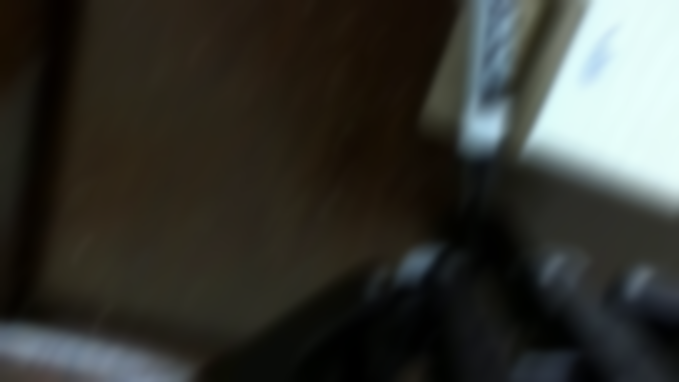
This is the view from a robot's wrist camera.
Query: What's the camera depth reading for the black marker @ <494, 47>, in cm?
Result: Approx. 13.0 centimeters
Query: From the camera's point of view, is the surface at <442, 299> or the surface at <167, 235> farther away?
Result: The surface at <167, 235>
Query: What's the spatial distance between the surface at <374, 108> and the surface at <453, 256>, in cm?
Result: Approx. 5.9 centimeters
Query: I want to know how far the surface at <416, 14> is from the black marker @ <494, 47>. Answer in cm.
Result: Approx. 3.8 centimeters
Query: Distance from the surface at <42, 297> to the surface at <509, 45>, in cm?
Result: Approx. 18.0 centimeters
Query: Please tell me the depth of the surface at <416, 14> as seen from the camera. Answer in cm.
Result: Approx. 15.9 centimeters
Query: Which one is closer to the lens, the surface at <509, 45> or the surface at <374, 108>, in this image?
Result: The surface at <509, 45>
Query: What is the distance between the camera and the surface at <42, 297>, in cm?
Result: Approx. 19.6 centimeters
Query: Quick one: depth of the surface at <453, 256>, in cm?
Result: Approx. 13.3 centimeters
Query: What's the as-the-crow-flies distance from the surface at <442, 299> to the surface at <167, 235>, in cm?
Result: Approx. 11.3 centimeters
